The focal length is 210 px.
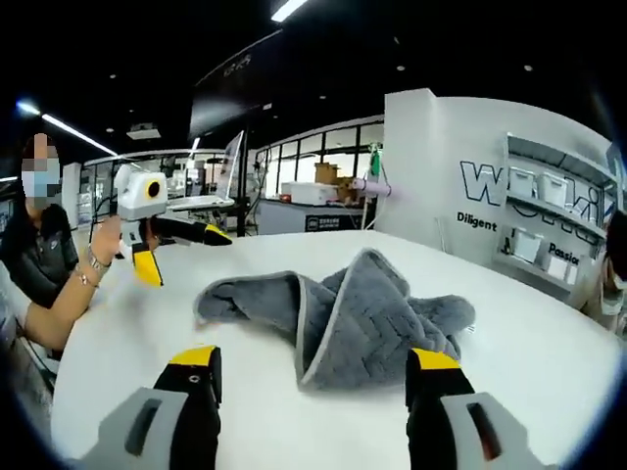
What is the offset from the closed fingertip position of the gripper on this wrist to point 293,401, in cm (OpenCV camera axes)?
(-2.9, 8.5, 2.2)

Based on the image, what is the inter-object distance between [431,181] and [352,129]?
6.519 feet

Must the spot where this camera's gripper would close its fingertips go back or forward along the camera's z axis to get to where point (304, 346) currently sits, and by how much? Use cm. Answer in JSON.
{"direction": "forward", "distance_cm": 6.6}

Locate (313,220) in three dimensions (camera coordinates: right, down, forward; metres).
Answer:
(-0.001, -0.299, 2.157)

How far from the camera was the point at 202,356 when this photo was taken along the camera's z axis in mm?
80

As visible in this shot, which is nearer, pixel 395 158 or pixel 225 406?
pixel 225 406

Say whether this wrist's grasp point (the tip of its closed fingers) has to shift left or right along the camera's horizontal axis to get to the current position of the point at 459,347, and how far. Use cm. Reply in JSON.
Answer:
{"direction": "right", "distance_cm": 19.9}

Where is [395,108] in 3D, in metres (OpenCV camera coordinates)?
(1.054, -1.809, 2.016)

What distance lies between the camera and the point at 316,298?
9.61 inches

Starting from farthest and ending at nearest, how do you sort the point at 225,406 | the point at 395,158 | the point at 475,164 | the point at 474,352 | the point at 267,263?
the point at 395,158 → the point at 475,164 → the point at 267,263 → the point at 474,352 → the point at 225,406

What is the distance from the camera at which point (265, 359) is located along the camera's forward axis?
0.199 metres

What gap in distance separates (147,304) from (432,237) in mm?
2426

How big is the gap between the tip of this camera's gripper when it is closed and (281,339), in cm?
13.3

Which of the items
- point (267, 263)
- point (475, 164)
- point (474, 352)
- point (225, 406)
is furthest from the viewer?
point (475, 164)

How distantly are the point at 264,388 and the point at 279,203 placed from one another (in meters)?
2.167

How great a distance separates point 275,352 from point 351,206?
244.7 cm

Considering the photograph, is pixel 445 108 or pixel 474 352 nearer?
pixel 474 352

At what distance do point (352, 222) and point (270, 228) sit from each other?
3.256 ft

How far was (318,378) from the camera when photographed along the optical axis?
0.563 ft

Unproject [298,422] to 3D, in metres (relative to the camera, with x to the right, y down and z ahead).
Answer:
(-0.012, 0.147, 0.127)

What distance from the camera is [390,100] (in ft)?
6.640

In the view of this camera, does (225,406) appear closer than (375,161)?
Yes

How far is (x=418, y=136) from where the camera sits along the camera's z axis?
6.318 ft

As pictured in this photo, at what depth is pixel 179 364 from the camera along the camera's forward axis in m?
0.069

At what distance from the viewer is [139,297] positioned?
0.825ft

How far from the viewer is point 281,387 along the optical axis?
0.165 m

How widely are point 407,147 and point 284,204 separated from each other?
1621 millimetres
